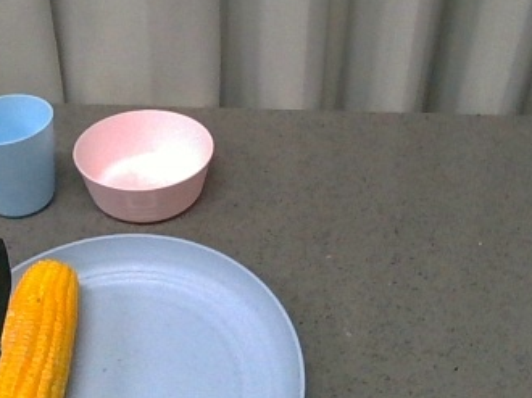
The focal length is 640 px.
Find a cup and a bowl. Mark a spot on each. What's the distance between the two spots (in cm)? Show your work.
Cup: pixel (8, 174), depth ≈ 50.8 cm
Bowl: pixel (141, 160), depth ≈ 59.5 cm
Offset in the image plane ≈ 9.6 cm
Depth offset = 59.5 − 50.8 = 8.7 cm
Straight-line distance = √(offset in the image plane² + depth offset²) = √(9.6² + 8.7²) = 13.0 cm
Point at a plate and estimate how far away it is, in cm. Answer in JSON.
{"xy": [184, 397], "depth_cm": 38.6}
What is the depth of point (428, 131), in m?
0.649
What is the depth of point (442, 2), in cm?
65.9
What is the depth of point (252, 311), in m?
0.424
